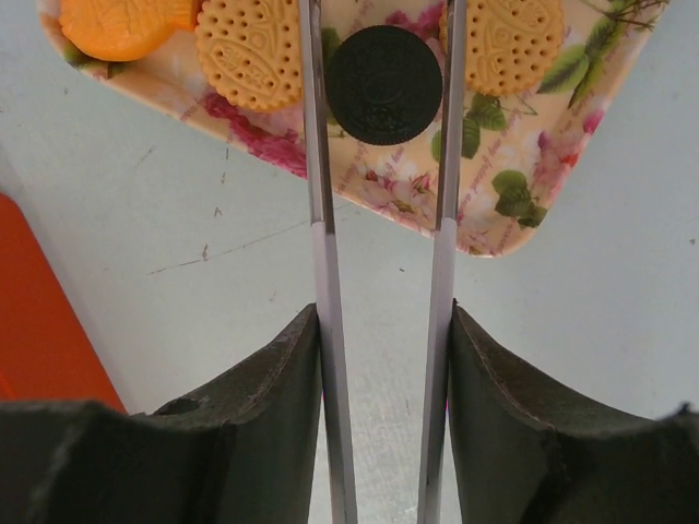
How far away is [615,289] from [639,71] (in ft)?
0.33

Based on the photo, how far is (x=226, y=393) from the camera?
0.08 metres

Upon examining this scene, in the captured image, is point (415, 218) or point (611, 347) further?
point (611, 347)

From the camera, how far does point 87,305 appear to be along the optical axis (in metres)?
0.23

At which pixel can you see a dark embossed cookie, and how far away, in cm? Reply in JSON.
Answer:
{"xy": [383, 84], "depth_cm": 18.3}

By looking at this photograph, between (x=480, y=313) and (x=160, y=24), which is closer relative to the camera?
(x=160, y=24)

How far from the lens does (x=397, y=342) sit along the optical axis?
23.2cm

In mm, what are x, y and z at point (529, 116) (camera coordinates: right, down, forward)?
(77, -63, 196)

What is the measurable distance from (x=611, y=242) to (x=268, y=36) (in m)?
0.17

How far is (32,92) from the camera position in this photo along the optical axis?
8.15 inches

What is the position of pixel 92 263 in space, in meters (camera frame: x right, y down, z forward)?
(-0.118, 0.001, 0.228)

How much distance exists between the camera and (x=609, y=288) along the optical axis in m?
0.22

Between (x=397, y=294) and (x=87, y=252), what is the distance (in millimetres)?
144

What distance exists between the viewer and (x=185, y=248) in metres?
0.22

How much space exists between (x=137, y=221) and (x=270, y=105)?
8.3 centimetres

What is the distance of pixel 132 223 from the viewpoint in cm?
22.1

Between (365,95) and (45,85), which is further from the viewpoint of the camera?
(45,85)

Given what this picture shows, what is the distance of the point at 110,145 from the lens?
0.695ft
